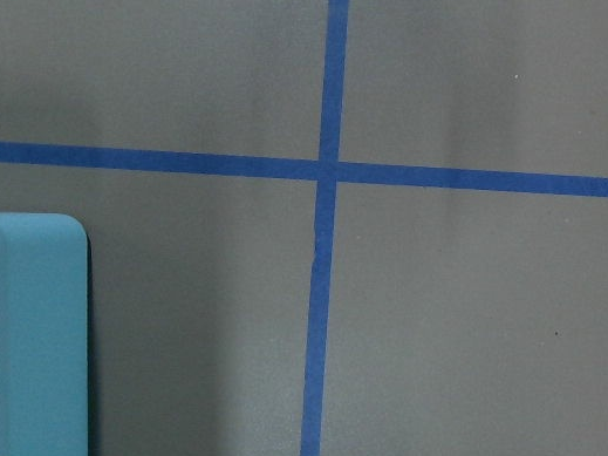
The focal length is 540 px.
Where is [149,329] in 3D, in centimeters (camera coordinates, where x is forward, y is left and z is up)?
(28.3, 7.9, -5.3)

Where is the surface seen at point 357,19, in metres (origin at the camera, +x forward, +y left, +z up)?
(0.270, -0.027, 0.105)

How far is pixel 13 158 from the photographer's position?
275mm

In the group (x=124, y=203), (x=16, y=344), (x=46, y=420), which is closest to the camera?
(x=16, y=344)

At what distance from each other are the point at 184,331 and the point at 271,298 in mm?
48

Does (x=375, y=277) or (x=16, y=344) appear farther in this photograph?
(x=375, y=277)

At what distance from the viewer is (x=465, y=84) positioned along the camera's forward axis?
0.27m

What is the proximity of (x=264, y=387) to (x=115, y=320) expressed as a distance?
8.4 centimetres

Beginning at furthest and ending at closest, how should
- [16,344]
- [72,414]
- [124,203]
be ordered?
[124,203] > [72,414] > [16,344]

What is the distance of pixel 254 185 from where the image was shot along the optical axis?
0.909ft

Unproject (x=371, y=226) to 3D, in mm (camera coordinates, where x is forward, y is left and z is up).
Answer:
(279, -35, 1)

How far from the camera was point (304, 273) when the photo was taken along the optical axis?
28.1cm

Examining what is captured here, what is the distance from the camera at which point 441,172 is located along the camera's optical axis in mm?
277

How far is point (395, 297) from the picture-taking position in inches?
11.10

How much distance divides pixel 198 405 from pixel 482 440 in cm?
15.3

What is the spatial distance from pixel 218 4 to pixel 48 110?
100mm

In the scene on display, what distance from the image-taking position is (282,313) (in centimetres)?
28.3

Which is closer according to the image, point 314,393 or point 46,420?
point 46,420

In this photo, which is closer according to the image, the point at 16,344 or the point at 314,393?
the point at 16,344

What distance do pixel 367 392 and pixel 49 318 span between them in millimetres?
158

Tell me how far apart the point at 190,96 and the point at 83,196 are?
73 millimetres

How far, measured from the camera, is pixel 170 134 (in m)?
0.28

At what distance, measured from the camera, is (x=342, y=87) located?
0.27 metres
